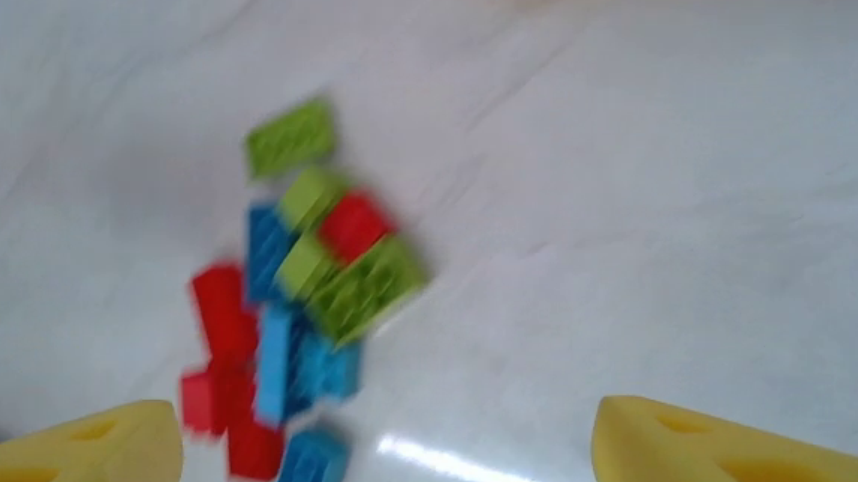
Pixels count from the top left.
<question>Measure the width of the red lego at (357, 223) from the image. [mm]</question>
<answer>36 millimetres</answer>
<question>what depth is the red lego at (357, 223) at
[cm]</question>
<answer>It's 32.6 centimetres away.</answer>
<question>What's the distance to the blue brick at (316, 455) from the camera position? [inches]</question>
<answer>The depth is 13.4 inches.</answer>
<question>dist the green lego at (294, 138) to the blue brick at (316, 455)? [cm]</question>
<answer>Close to 18.8 centimetres.</answer>
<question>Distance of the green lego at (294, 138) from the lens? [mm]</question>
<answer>It's about 362 millimetres away.</answer>
